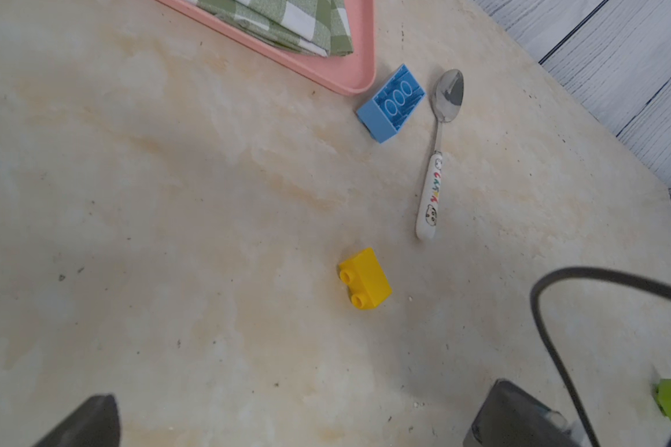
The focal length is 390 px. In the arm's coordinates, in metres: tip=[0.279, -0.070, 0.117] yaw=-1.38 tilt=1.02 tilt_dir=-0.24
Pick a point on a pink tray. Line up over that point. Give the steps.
Pink tray: at (346, 75)
Where the gripper would land: (160, 390)
Offset right in the picture ≈ 0.119 m
Offset up in the picture ≈ 0.211 m
Picture right, in the arm's axes = (cos(yaw), sin(yaw)) = (cos(-1.38), sin(-1.38)) = (0.190, -0.982)
Picture up, in the arm's axes = (-sin(yaw), cos(yaw)) = (0.982, 0.190)
Move = offset right · picture right + offset up · picture up = 0.119 · (0.190, -0.982) + 0.211 · (0.982, 0.190) = (0.230, -0.077) m
Goal = tip + move = (0.279, -0.070) + (0.230, -0.077) = (0.509, -0.147) m
Length of the move = √(0.230² + (-0.077)²) = 0.243 m
Lined up to begin with (within 0.02 m)? 0.243 ≥ 0.02, so no
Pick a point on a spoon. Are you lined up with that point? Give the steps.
Spoon: at (447, 97)
Where the gripper would land: (160, 390)
Offset right in the picture ≈ 0.235 m
Offset up in the picture ≈ 0.229 m
Picture right, in the arm's axes = (cos(yaw), sin(yaw)) = (cos(-1.38), sin(-1.38)) = (0.190, -0.982)
Picture up, in the arm's axes = (-sin(yaw), cos(yaw)) = (0.982, 0.190)
Move = offset right · picture right + offset up · picture up = 0.235 · (0.190, -0.982) + 0.229 · (0.982, 0.190) = (0.270, -0.187) m
Goal = tip + move = (0.279, -0.070) + (0.270, -0.187) = (0.549, -0.257) m
Length of the move = √(0.270² + (-0.187)²) = 0.328 m
Lined up (within 0.02 m)? 0.328 ≥ 0.02, so no
